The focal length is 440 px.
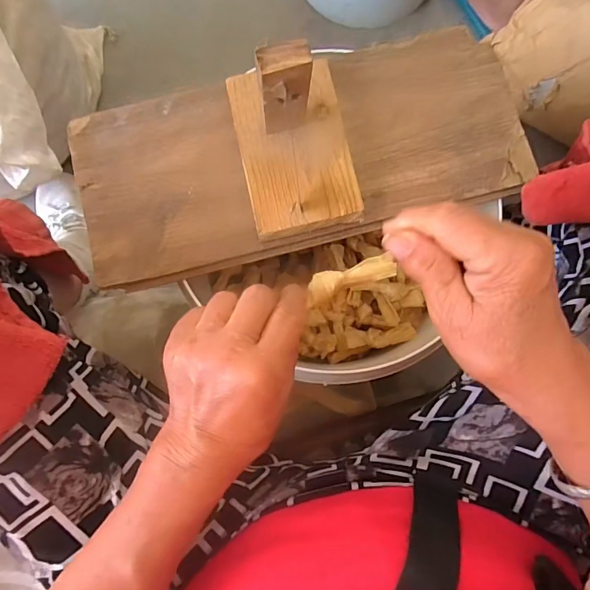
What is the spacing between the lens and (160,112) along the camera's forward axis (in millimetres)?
399

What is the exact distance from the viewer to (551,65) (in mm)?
640

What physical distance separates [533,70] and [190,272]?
1.990 feet

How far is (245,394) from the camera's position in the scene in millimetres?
250

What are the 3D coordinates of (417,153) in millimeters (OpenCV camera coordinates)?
(108, -125, 391)

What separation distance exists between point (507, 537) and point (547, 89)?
2.021 feet

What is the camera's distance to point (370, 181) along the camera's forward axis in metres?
0.382

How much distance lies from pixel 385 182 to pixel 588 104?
458 mm

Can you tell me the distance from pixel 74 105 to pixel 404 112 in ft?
1.602

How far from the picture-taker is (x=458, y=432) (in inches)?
14.30

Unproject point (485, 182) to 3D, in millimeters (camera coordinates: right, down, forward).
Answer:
(166, -97, 386)

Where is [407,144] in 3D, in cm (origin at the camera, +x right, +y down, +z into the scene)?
(9.9, -13.3, 39.1)

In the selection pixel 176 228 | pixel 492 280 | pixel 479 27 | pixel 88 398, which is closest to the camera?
pixel 492 280

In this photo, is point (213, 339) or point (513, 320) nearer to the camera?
point (513, 320)

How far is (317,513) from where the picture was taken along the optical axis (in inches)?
12.54

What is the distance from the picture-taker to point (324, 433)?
1.633ft

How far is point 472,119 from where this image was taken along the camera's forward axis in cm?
39.4

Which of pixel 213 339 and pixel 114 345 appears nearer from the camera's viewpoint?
pixel 213 339

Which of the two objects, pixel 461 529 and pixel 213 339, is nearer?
pixel 213 339

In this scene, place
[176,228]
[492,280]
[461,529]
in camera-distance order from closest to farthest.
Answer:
1. [492,280]
2. [461,529]
3. [176,228]

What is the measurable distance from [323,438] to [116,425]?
23.5 centimetres

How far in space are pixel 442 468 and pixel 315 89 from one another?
1.086 feet

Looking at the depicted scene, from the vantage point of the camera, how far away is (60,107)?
60.0cm
